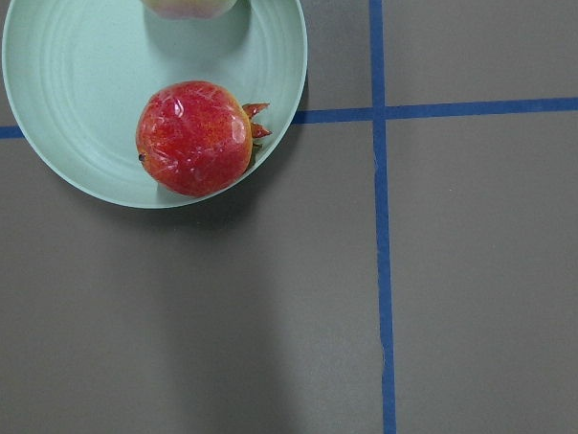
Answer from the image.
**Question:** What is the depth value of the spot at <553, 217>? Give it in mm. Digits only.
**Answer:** 347

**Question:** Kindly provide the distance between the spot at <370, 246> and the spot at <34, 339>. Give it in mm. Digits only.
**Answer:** 288

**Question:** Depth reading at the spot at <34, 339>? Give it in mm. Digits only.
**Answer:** 368

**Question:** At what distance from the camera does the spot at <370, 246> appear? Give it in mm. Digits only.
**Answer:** 353

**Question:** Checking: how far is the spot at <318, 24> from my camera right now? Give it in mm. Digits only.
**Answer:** 348

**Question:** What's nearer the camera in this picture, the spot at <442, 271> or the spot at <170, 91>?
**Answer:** spot at <170, 91>

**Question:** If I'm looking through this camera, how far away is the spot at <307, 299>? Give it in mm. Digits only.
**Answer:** 357

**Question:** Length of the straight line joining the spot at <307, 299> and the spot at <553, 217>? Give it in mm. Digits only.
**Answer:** 204

